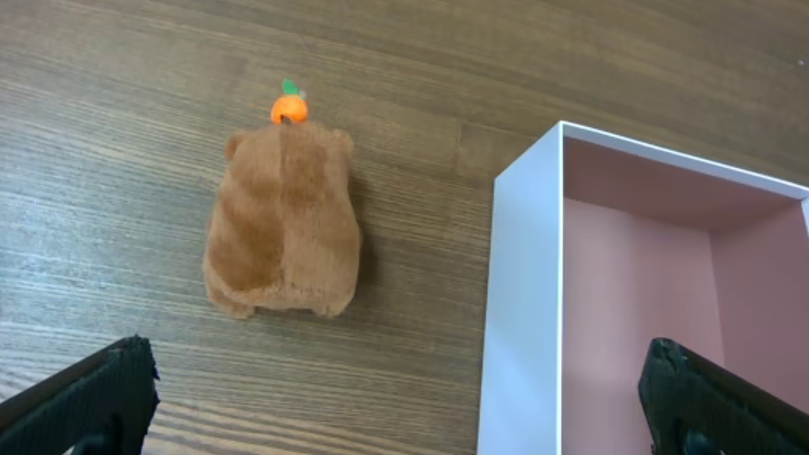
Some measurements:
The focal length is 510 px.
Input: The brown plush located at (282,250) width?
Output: 7.0 cm
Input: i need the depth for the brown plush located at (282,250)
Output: 23.5 cm
